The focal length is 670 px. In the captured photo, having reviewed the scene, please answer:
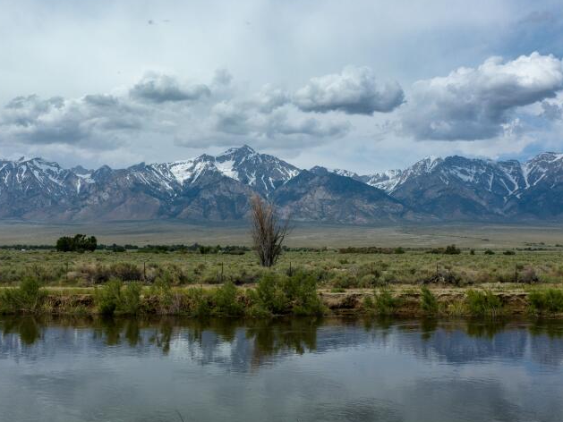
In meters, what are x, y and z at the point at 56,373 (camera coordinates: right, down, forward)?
(-5.60, 4.06, 16.62)

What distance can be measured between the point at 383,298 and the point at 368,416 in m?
14.9

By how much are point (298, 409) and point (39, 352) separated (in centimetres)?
951

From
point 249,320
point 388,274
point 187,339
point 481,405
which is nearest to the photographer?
point 481,405

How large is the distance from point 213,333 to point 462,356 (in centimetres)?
863

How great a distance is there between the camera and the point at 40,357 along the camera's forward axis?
1872cm

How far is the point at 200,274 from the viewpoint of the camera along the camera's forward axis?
37.8m

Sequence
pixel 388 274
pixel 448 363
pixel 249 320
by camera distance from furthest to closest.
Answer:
pixel 388 274 > pixel 249 320 > pixel 448 363

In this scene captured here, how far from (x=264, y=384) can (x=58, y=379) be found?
4955 mm

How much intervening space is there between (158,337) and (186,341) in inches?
56.3

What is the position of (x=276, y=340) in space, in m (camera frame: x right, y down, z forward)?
(-0.17, 4.22, 21.66)

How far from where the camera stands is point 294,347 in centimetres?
2039

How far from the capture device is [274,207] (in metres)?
49.9

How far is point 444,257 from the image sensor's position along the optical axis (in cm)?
6374

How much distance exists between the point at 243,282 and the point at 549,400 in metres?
22.9

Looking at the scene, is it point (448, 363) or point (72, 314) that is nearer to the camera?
point (448, 363)

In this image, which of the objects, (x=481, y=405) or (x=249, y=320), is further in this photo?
(x=249, y=320)

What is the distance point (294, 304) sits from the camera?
2727cm

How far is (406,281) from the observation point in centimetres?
3473

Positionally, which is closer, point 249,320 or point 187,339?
point 187,339

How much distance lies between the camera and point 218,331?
77.4 feet

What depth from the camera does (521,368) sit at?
667 inches

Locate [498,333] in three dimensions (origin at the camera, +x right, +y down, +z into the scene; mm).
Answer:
(7461, 4211, 22749)
